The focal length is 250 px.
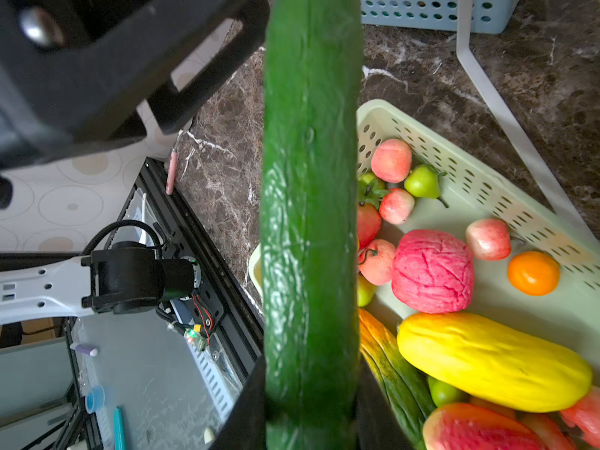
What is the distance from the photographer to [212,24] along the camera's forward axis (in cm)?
7.0

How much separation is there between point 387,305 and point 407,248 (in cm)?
8.7

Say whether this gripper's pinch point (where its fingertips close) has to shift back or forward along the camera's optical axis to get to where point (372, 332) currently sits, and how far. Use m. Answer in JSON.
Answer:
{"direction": "forward", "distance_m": 0.144}

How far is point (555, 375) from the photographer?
0.159 metres

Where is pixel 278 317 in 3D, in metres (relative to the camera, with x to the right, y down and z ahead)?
(-0.005, 0.022, 0.065)

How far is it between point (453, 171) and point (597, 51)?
0.150 meters

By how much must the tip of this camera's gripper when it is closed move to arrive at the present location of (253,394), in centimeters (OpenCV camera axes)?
(-1.6, -0.5, -2.3)

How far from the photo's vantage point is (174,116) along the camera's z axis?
0.133 m

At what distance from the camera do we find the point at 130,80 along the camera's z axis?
2.51 inches

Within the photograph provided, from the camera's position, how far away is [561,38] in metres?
0.209

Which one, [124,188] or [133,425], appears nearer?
[133,425]

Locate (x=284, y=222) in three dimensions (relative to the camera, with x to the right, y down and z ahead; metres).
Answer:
(-0.004, -0.001, 0.063)

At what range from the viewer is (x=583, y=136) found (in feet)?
0.643

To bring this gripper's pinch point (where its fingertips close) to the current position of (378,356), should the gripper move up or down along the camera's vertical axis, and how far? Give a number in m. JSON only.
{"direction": "down", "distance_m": 0.063}

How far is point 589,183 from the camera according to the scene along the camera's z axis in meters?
0.192

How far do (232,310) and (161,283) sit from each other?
0.109m

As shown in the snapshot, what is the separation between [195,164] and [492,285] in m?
0.490

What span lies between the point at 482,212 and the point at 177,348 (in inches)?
19.92

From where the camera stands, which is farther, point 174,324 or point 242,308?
point 174,324

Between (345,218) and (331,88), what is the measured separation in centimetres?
3.0

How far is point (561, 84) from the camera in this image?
20.7 cm

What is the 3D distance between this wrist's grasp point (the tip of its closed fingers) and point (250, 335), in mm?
306

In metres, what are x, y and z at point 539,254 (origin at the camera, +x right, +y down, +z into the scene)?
(0.187, 0.021, 0.187)

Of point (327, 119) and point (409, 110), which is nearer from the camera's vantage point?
point (327, 119)

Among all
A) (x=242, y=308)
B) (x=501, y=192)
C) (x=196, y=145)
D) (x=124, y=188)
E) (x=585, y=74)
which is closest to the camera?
(x=501, y=192)

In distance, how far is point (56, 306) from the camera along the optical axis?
298 mm

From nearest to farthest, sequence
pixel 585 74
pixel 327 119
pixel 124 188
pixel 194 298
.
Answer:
pixel 327 119 → pixel 585 74 → pixel 194 298 → pixel 124 188
